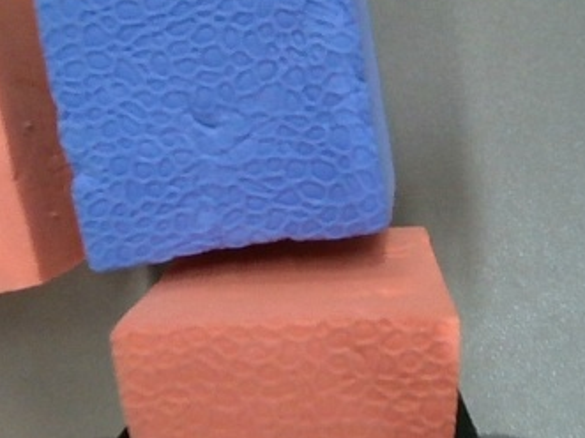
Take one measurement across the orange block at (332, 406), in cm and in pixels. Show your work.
Physical span ≈ 5.8 cm
Endpoints: (133, 437), (457, 388)
Apparent span = √((457 − 133)² + (437 − 388)²) = 328 px
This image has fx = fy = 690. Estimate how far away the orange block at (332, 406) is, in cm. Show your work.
Distance from the camera = focal length × physical span / apparent span = 690 × 5.8 / 328 = 12.2 cm
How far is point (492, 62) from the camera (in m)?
0.182
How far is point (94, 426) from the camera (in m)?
0.199
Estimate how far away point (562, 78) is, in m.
0.181
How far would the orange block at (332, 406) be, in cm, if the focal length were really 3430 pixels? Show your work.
Distance from the camera = focal length × physical span / apparent span = 3430 × 5.8 / 328 = 60.7 cm
